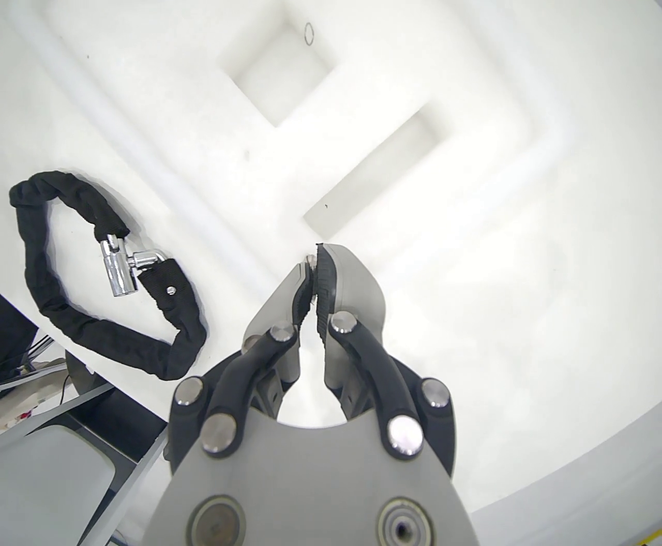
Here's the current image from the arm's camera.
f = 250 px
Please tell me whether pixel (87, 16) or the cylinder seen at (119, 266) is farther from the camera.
cylinder seen at (119, 266)
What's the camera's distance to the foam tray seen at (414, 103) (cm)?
13.9
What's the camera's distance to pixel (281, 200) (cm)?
16.7
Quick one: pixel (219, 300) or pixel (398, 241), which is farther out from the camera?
pixel (219, 300)
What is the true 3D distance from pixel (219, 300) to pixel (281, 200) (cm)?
13.2
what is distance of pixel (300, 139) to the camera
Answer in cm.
15.4
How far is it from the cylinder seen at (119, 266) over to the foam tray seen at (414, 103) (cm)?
25.3
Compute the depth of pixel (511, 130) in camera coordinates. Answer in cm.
13.6
